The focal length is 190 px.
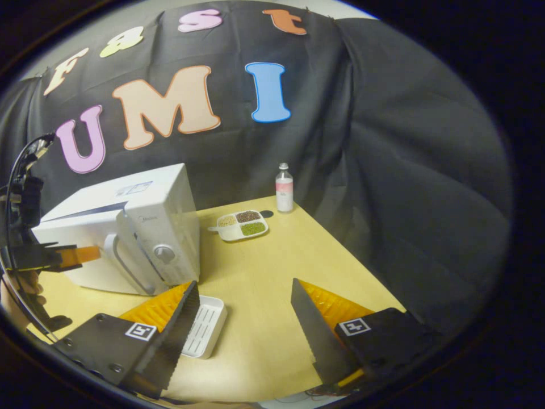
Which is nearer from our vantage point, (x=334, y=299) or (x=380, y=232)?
(x=334, y=299)

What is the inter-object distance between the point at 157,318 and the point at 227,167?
631 mm

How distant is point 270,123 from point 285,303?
64.3 cm

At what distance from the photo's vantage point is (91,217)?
202 millimetres

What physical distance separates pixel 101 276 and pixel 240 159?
61.8 cm

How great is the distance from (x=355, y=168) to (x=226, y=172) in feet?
2.008

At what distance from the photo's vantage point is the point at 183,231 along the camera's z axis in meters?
0.323

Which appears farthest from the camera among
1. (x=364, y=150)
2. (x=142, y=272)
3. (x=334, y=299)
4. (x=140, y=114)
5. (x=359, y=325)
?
(x=364, y=150)

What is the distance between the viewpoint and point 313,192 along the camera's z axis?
856mm

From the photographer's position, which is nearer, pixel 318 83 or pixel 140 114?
pixel 140 114

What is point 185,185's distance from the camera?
0.437 metres

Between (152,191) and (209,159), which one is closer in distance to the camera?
(152,191)

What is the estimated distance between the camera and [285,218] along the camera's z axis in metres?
0.610

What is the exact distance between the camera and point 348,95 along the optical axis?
2.124 ft

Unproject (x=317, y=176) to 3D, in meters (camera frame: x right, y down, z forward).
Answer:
(0.213, -0.147, 0.823)

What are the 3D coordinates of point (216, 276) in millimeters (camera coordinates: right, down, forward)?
(-128, 195, 384)

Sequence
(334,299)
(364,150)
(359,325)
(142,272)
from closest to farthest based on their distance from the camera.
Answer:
(359,325) < (334,299) < (142,272) < (364,150)

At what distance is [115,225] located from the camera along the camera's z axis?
0.212m

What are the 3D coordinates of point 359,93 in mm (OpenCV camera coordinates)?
(433, -575, 619)

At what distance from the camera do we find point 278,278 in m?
0.381

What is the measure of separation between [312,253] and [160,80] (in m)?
0.779

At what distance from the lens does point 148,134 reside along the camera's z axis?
469mm

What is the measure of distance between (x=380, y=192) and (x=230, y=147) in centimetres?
68.2
